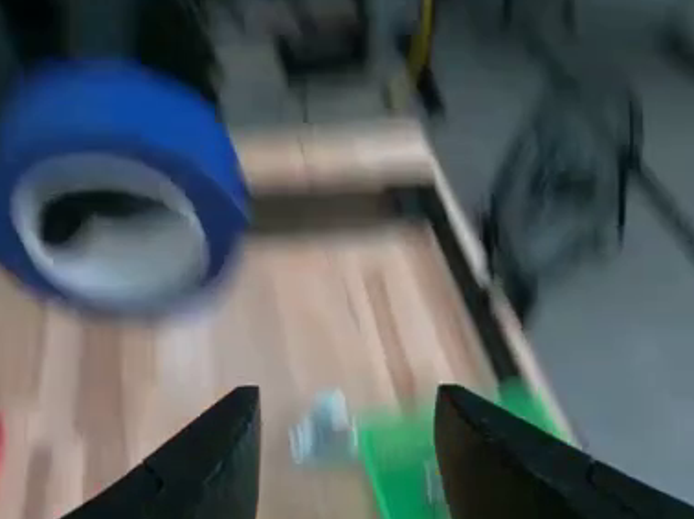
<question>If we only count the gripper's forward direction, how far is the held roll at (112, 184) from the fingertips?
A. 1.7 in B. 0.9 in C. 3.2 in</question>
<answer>A.</answer>
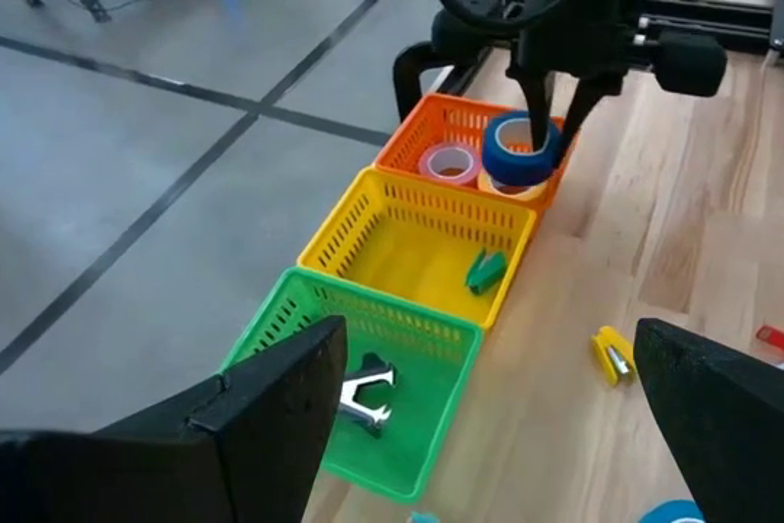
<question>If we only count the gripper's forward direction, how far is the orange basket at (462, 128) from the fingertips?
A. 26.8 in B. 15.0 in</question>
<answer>B.</answer>
